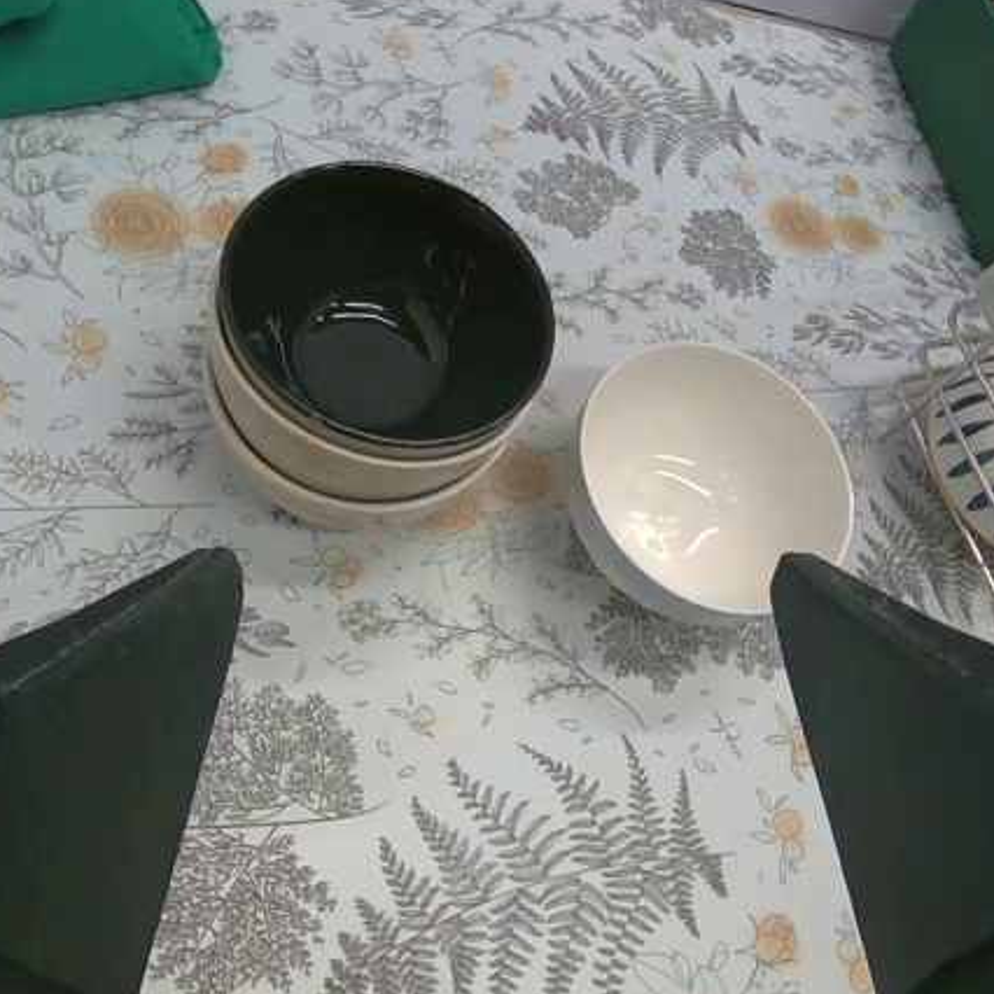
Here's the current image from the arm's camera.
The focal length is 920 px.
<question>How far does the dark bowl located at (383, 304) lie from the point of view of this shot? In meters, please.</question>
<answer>Maybe 0.345m.</answer>
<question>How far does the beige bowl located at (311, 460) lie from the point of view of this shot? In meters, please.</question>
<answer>Maybe 0.289m.</answer>
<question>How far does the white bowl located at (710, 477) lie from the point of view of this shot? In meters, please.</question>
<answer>Maybe 0.399m.</answer>
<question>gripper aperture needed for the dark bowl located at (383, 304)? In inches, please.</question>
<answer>I'd say 4.4in.</answer>
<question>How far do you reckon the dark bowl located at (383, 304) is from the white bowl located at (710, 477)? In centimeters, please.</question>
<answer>Roughly 15.9cm.</answer>
